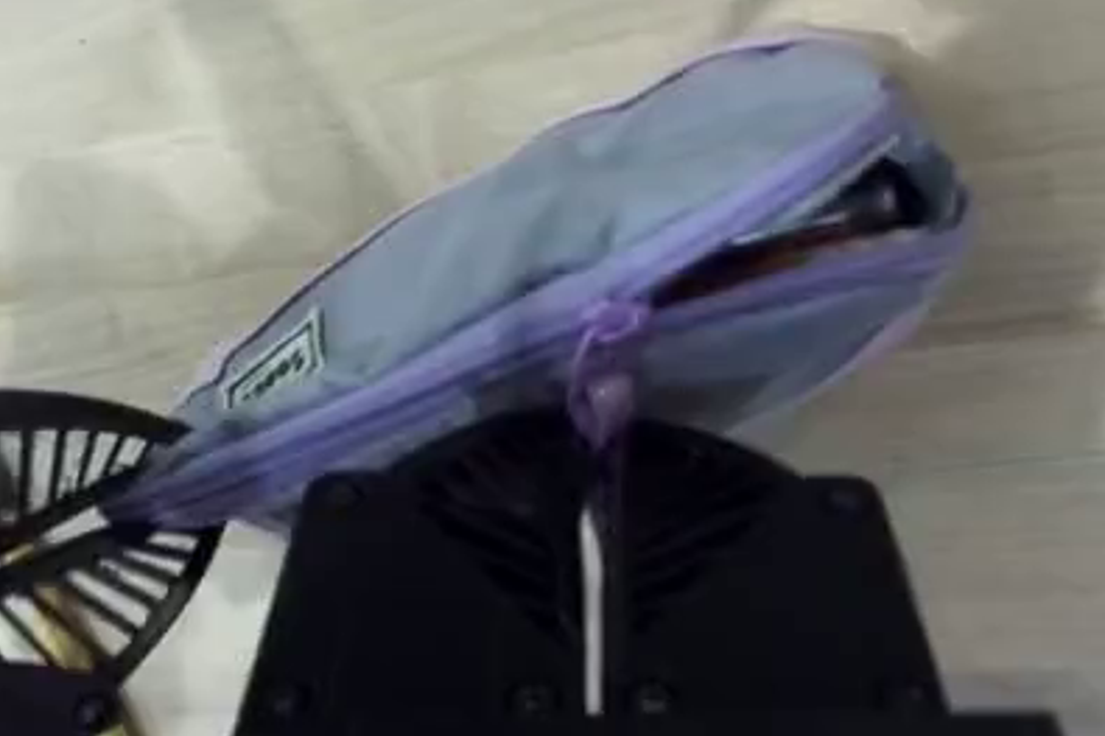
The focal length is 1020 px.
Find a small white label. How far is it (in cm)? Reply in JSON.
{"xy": [286, 362], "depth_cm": 25.2}
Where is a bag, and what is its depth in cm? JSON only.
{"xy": [703, 244], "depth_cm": 19.7}
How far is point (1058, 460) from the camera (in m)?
0.27
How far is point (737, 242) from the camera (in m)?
0.20
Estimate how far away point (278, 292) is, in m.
0.32
